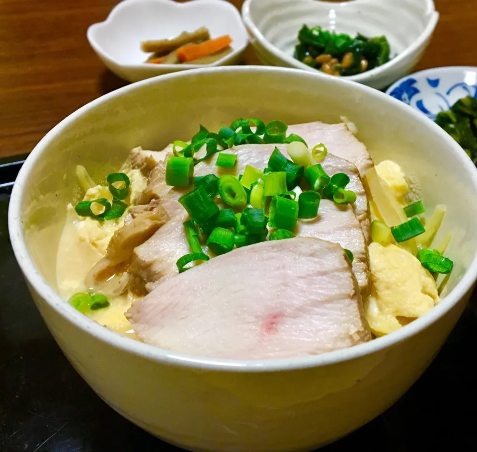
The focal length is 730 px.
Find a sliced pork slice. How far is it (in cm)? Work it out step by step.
Pixel: (257, 305)
Edge pixels: (128, 317), (358, 293)
Apparent span = sqrt((358 - 128)^2 + (317 - 293)^2) = 231 px
Real span: about 6.3 cm
Distance from the camera = focal length * real span / apparent span = 730 * 6.3 / 231 = 19.9 cm
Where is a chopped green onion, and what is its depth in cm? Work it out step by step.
Pixel: (106, 212)
Edge pixels: (75, 209), (126, 208)
Apparent span = sqrt((126 - 75)^2 + (209 - 208)^2) = 51 px
Real span: about 1.8 cm
Distance from the camera = focal length * real span / apparent span = 730 * 1.8 / 51 = 25.8 cm
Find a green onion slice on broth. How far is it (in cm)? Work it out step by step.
Pixel: (407, 230)
Edge pixels: (392, 235), (422, 225)
Apparent span = sqrt((422 - 392)^2 + (235 - 225)^2) = 32 px
Real span: about 1.0 cm
Distance from the camera = focal length * real span / apparent span = 730 * 1.0 / 32 = 22.8 cm
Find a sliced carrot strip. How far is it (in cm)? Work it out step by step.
Pixel: (203, 48)
Edge pixels: (177, 57), (231, 39)
Apparent span = sqrt((231 - 177)^2 + (57 - 39)^2) = 57 px
Real span: about 3.2 cm
Distance from the camera = focal length * real span / apparent span = 730 * 3.2 / 57 = 41.0 cm
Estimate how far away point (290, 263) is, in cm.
20.1
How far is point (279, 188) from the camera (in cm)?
22.2
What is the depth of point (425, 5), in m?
0.417
